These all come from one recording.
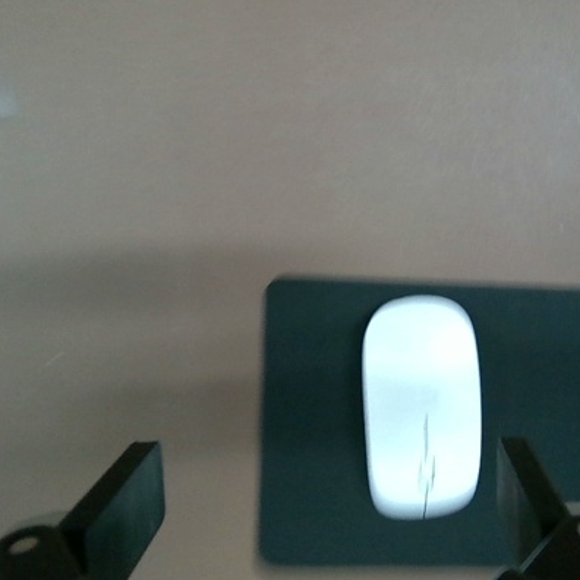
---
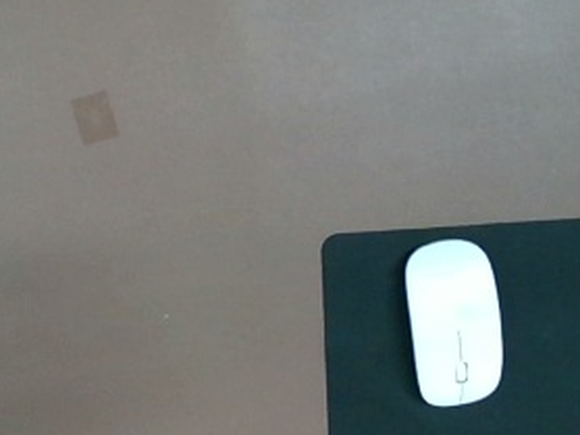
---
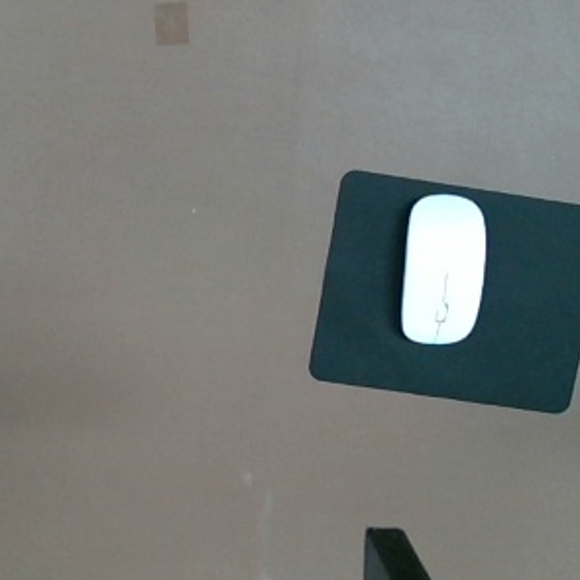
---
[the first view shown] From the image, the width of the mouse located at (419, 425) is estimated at 2.4 inches.
